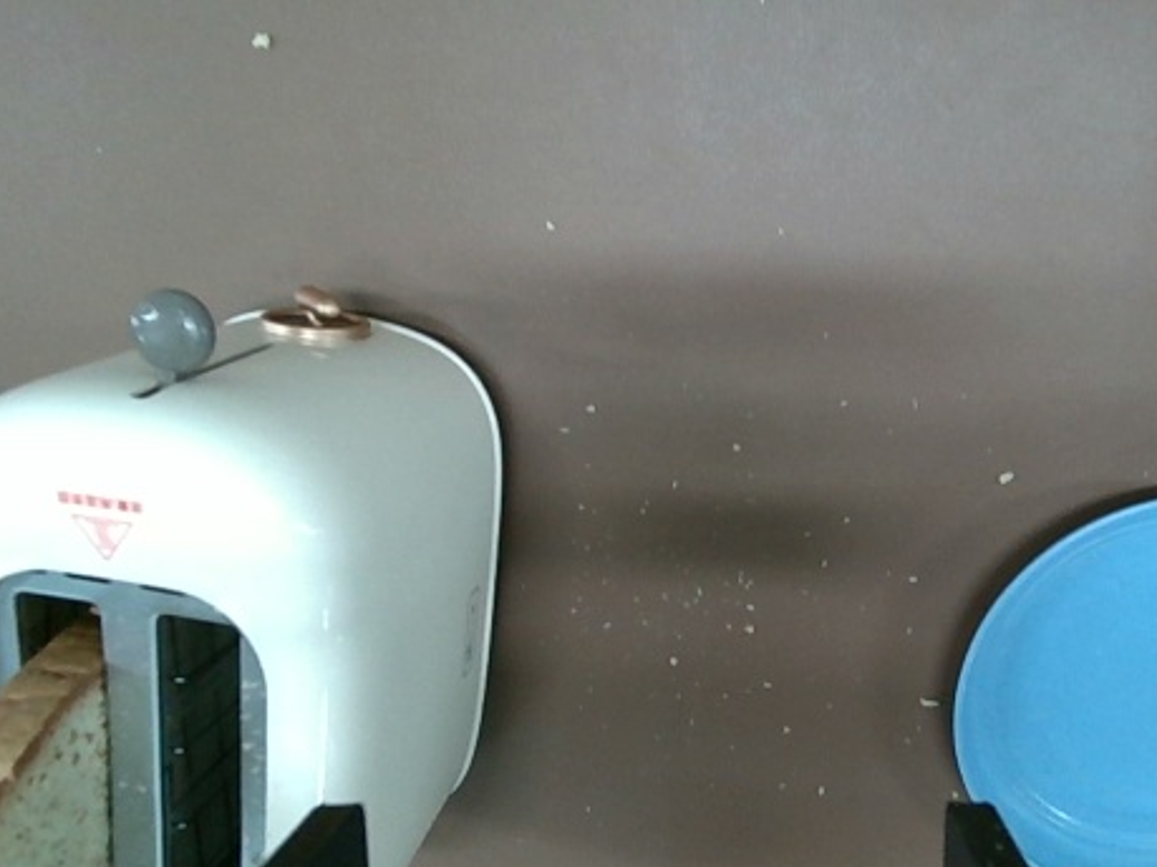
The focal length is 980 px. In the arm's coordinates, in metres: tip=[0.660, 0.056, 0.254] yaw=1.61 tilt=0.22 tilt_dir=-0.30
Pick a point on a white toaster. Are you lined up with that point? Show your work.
White toaster: at (210, 570)
Where the gripper would land: (741, 420)
Offset right in the picture ~ -0.138 m
Offset up in the picture ~ 0.001 m
Picture right, in the arm's axes = (cos(yaw), sin(yaw)) = (cos(1.61), sin(1.61)) = (-0.039, 0.999)
Picture up, in the arm's axes = (-sin(yaw), cos(yaw)) = (-0.999, -0.039)
Move = offset right * picture right + offset up * picture up = -0.138 * (-0.039, 0.999) + 0.001 * (-0.999, -0.039) = (0.004, -0.138) m
Goal = tip + move = (0.660, 0.056) + (0.004, -0.138) = (0.664, -0.082) m
Length of the move = sqrt(0.004**2 + (-0.138)**2) = 0.138 m
Lined up (within 0.02 m)? 0.138 >= 0.02, so no
